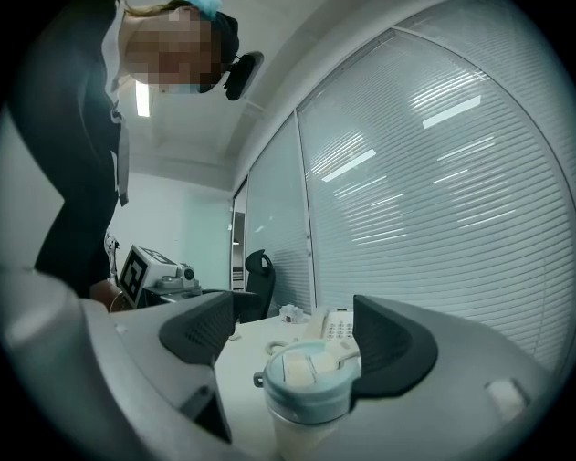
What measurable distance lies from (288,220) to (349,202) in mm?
453

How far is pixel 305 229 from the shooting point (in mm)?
791

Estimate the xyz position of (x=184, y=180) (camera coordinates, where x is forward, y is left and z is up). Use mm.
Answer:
(2161, 1946, 943)

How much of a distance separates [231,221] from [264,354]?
2.431m

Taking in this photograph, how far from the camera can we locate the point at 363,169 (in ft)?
1.760

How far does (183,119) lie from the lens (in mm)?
1737

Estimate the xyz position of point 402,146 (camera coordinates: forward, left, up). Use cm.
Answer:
(39.2, -44.5, 32.9)

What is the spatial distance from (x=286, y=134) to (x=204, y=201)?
195.1 centimetres

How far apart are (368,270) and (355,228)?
18.3 cm

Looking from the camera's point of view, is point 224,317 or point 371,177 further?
point 371,177

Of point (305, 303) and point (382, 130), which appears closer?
point (382, 130)

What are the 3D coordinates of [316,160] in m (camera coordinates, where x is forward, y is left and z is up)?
(0.790, -0.175, 0.438)

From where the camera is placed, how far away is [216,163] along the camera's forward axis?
8.440 ft

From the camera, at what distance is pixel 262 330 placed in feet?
1.631

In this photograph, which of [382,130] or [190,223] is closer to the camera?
[382,130]

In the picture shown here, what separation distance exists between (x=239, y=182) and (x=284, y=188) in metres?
1.509

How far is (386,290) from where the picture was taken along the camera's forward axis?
1.368 ft

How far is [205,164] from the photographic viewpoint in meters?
2.445

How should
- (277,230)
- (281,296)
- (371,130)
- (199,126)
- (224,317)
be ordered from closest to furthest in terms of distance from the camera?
(224,317) < (371,130) < (281,296) < (277,230) < (199,126)

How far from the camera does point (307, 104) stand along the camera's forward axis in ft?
3.096

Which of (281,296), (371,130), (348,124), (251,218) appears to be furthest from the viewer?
(251,218)

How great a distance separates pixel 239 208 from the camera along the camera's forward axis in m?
2.597

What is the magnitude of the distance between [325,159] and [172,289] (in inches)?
33.46
